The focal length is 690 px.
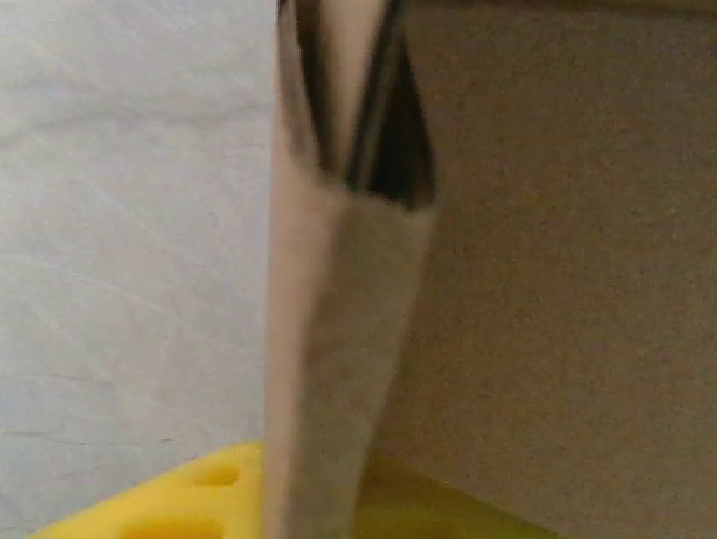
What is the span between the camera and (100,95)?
20.6 cm

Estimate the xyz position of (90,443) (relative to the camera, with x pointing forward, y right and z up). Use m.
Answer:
(0.195, -0.078, -0.051)

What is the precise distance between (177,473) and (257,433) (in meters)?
0.134

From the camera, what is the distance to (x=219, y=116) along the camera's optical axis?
217 mm

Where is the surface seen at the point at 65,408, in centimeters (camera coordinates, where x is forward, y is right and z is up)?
(19.4, -8.5, -4.1)

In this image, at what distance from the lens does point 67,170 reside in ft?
0.657

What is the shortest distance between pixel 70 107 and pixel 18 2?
38mm

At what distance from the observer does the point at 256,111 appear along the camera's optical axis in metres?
0.221

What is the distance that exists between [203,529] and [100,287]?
14.4 cm

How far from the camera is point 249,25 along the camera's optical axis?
0.223 meters

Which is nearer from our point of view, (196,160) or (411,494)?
(411,494)

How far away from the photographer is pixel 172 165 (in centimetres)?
21.0

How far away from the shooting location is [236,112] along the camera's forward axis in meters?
0.219

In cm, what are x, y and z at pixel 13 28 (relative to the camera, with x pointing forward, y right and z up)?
(19.9, -10.8, 7.5)

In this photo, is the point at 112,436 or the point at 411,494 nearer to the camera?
the point at 411,494

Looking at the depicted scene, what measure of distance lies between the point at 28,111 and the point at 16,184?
0.077 feet

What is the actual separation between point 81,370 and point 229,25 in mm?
120

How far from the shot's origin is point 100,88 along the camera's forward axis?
0.675 feet

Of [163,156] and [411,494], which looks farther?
[163,156]

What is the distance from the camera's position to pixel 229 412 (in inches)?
8.22
